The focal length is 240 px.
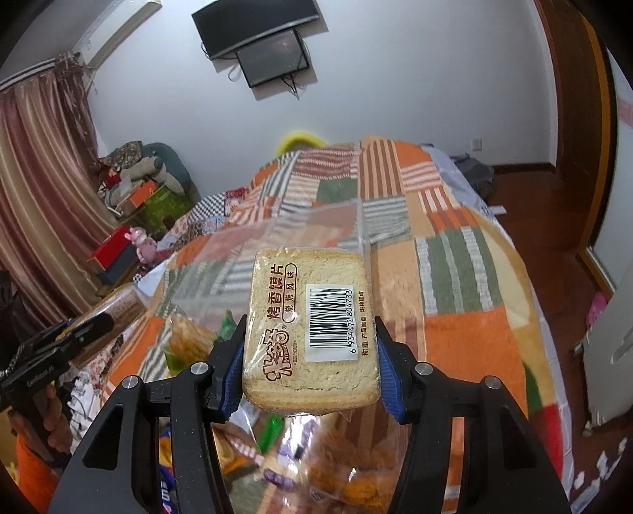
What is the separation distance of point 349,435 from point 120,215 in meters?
1.967

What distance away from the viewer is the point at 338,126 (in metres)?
1.394

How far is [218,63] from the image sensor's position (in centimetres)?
111.2

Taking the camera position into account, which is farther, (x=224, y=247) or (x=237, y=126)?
(x=237, y=126)

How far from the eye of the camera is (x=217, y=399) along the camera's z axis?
66 millimetres

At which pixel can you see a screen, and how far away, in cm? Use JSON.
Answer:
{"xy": [273, 55], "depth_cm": 103.4}

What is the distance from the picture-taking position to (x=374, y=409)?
182mm

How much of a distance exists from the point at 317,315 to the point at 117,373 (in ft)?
1.643

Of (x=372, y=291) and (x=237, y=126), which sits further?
(x=237, y=126)

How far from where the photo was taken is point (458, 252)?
0.876 ft

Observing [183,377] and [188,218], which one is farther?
[188,218]

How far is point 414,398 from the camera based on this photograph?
0.214 feet

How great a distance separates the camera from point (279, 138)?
148.1cm

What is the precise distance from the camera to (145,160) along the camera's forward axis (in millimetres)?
1420

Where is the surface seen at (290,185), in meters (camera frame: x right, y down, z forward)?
(-0.052, -0.216, 0.659)

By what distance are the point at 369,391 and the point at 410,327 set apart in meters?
0.180

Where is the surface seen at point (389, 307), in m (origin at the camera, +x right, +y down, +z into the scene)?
(0.092, 0.052, 0.269)
